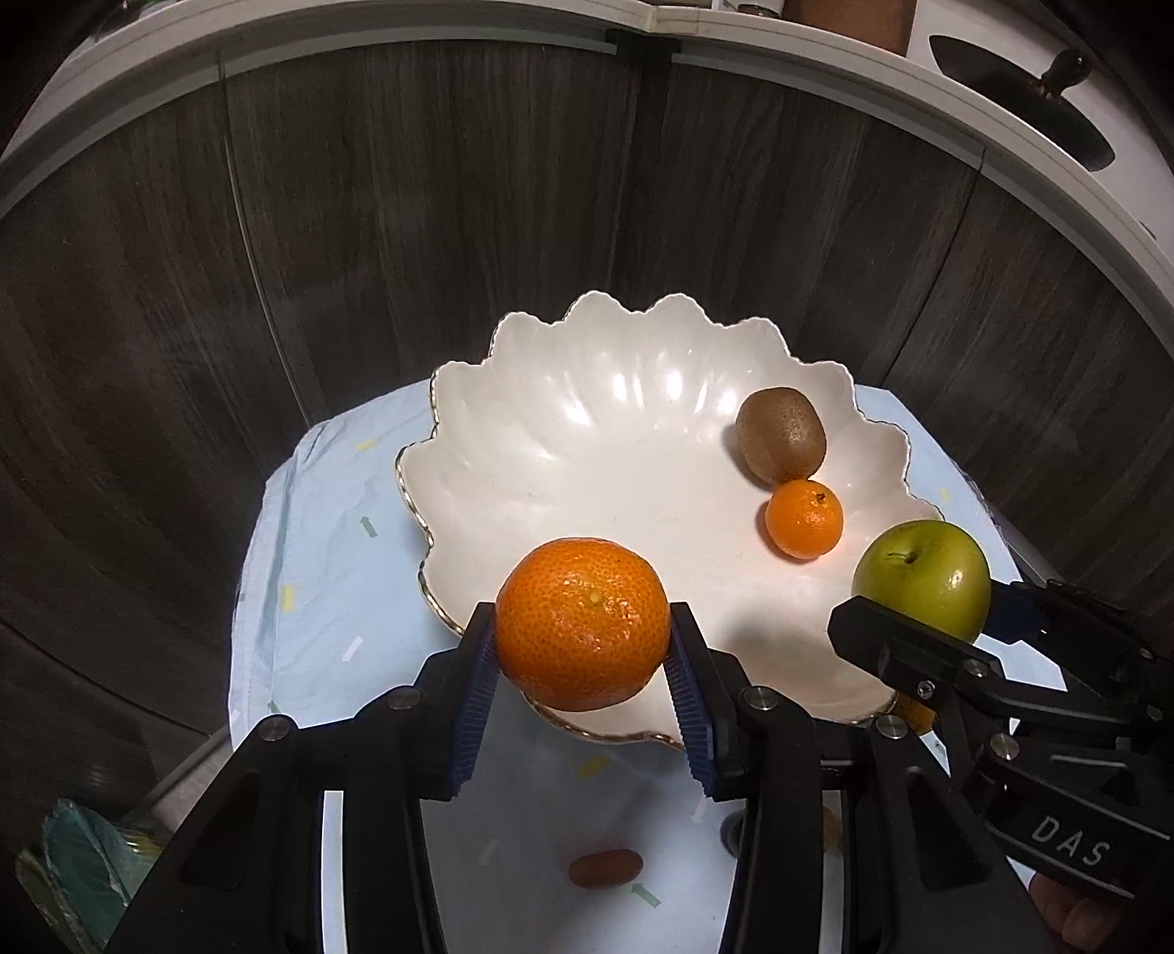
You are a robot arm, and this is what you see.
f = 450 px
Identify the one closer to the camera: the kiwi at column 780, row 432 or the small mandarin at column 580, row 607.
(1) the small mandarin (2) the kiwi
-> 1
Estimate the small mandarin at column 580, row 607's real width, not how big it looks in the image.
(1) 2.5 centimeters (2) 4.1 centimeters (3) 1.5 centimeters (4) 6.7 centimeters
-> 2
Which is nearest the camera out of the white scalloped bowl at column 596, row 422 and the apple at column 927, row 571?
(1) the apple (2) the white scalloped bowl
-> 1
